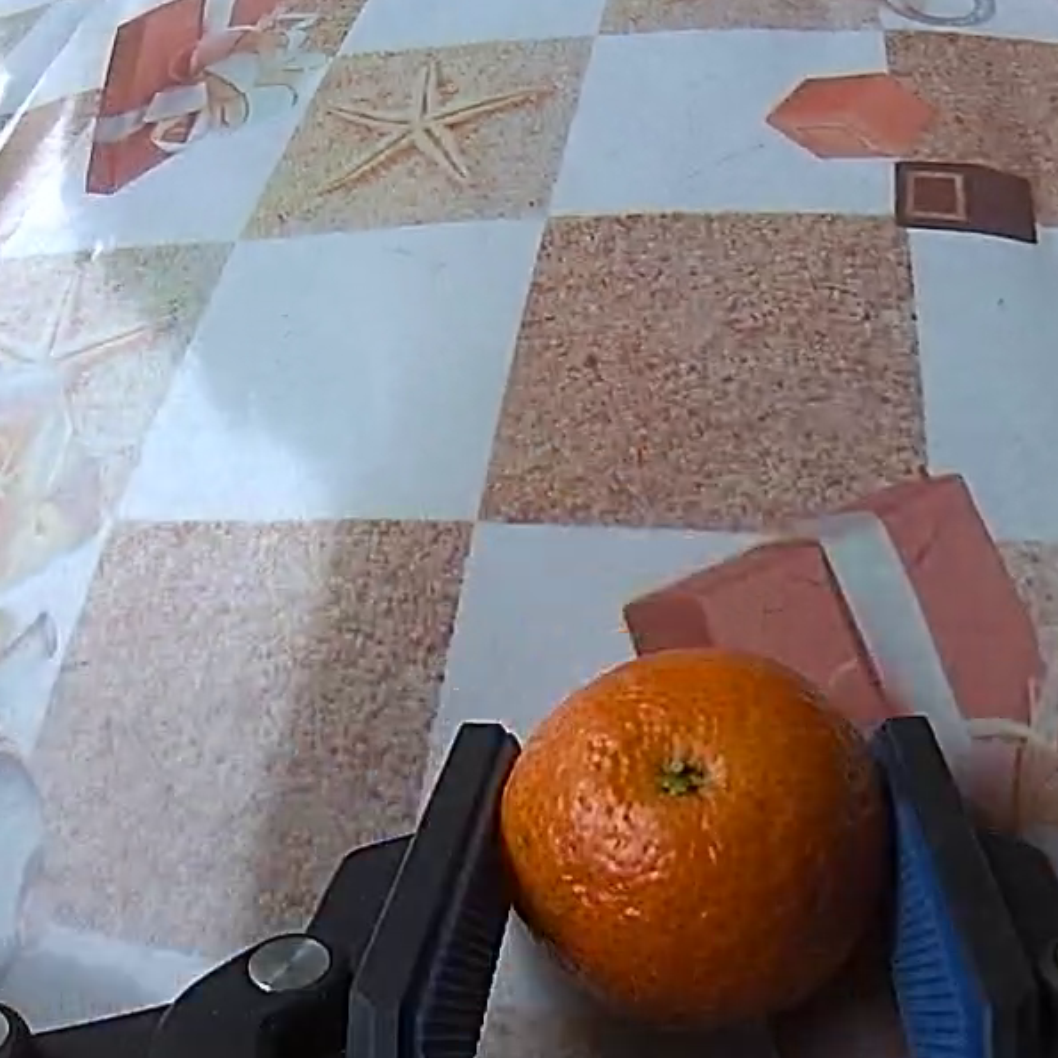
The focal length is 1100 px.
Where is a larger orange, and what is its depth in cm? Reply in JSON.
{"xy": [699, 843], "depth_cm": 9.1}
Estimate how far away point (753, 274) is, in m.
0.179
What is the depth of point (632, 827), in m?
0.092
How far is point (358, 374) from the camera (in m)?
0.172
